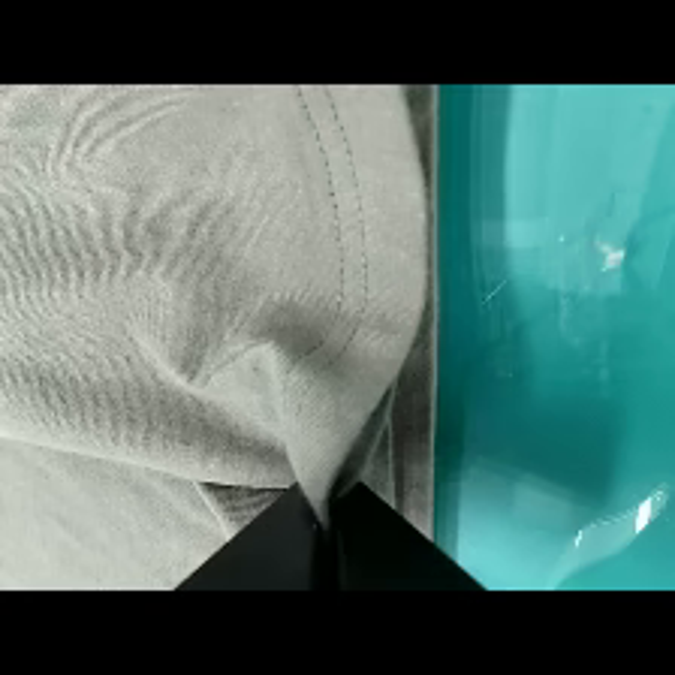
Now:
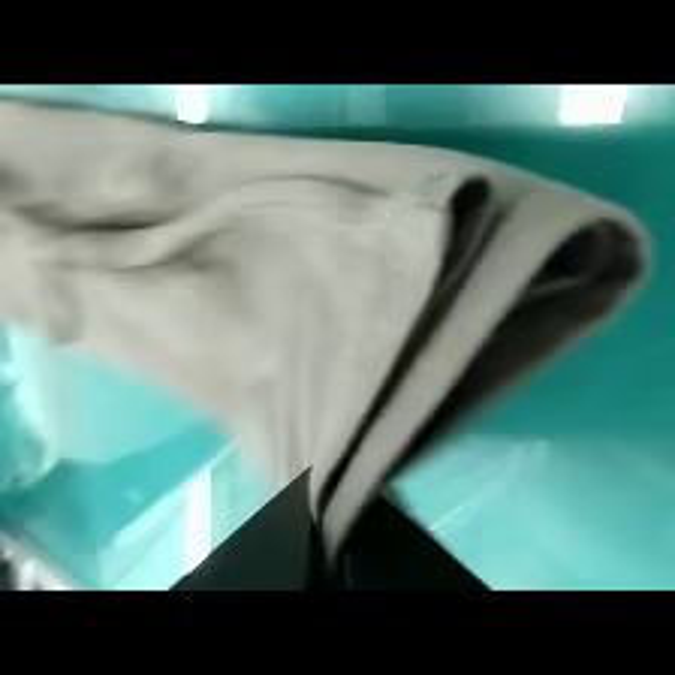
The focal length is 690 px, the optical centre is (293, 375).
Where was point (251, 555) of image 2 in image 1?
on the gripper
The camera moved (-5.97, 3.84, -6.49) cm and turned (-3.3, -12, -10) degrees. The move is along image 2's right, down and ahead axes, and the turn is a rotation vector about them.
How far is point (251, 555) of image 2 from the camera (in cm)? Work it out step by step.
Match in image 1: it moves with the camera, so can't triangulate
Estimated depth ≈ 11.9 cm
